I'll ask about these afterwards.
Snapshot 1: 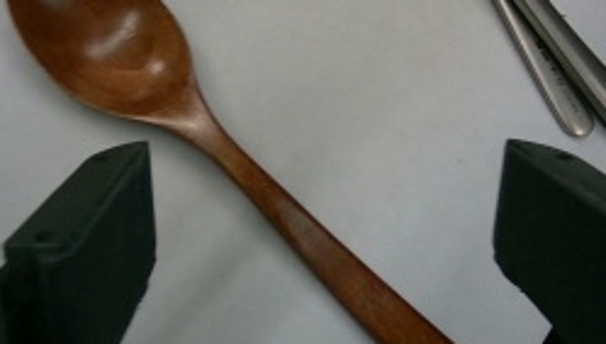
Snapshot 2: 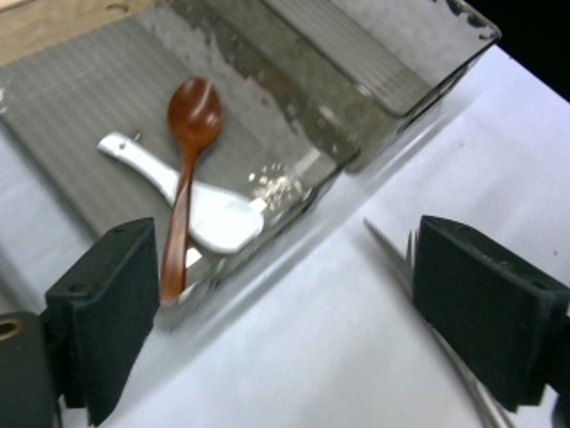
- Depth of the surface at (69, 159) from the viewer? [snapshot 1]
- Estimated at 15.6 centimetres.
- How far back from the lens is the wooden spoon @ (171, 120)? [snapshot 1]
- About 15.4 centimetres.
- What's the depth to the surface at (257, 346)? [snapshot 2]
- The surface at (257, 346) sits about 24.5 centimetres away.
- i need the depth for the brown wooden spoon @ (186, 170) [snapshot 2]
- Roughly 26.5 centimetres from the viewpoint.
